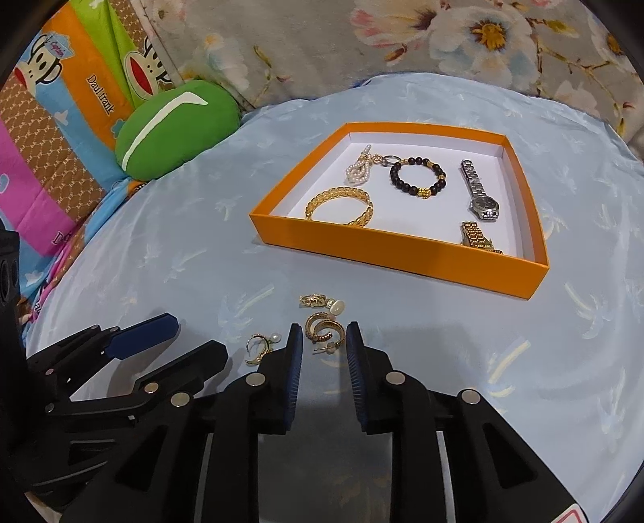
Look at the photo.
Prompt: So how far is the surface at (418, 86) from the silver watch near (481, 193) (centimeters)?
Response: 29.5 cm

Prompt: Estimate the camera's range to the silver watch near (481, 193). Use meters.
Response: 0.180 m

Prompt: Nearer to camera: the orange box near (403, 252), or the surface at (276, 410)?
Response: The surface at (276, 410)

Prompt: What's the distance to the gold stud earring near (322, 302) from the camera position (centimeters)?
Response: 15.2 cm

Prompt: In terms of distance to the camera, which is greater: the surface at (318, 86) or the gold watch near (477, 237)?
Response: The surface at (318, 86)

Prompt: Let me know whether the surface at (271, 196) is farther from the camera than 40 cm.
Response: No

